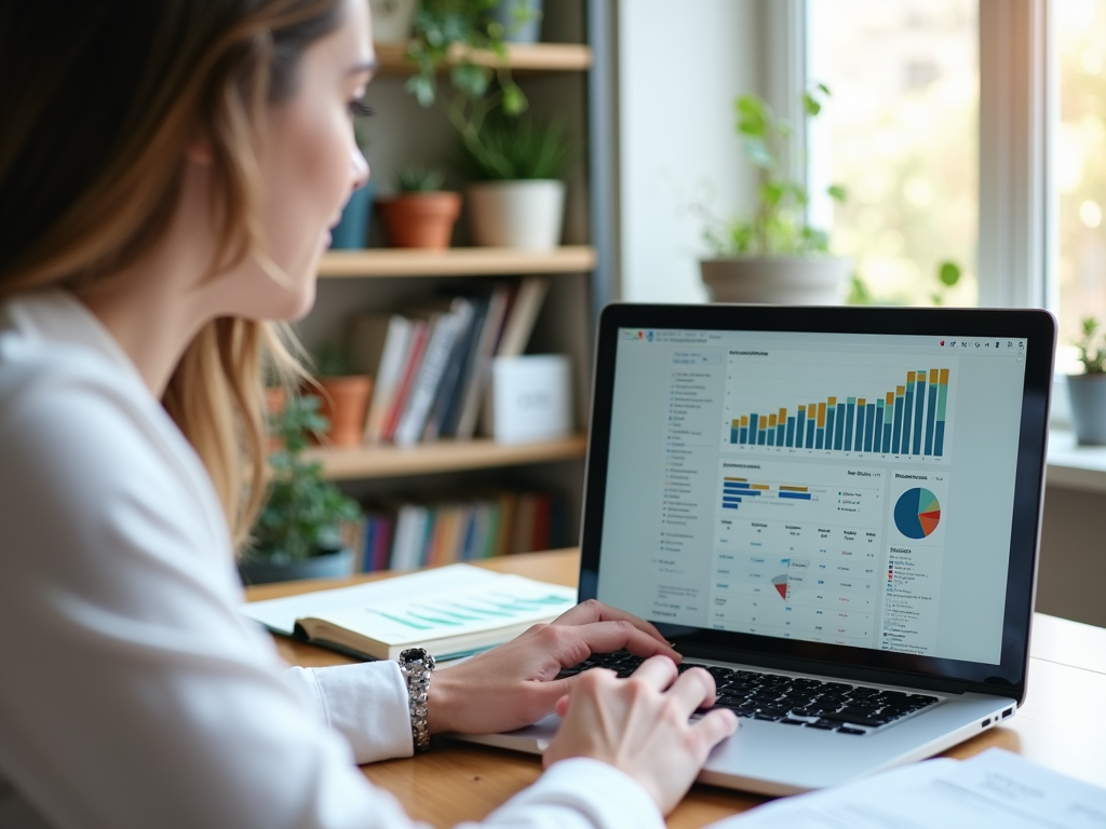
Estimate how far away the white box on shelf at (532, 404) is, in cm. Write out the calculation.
Endpoints: (485, 399), (573, 399)
Physical size: about 17.9 cm
Apparent size = 573 - 485 = 88 px
Focal length: about 1230 px
Depth = focal length * physical size / apparent size = 1230 * 17.9 / 88 = 250.2 cm
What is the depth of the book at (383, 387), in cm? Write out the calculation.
Endpoints: (376, 316), (376, 441)
Physical size: about 24.4 cm
Apparent size = 441 - 316 = 125 px
Depth = focal length * physical size / apparent size = 1230 * 24.4 / 125 = 240.1 cm
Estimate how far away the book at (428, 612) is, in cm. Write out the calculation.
Endpoints: (242, 610), (575, 591)
Physical size: about 33.7 cm
Apparent size = sqrt((575 - 242)^2 + (610 - 591)^2) = 334 px
Depth = focal length * physical size / apparent size = 1230 * 33.7 / 334 = 124.1 cm
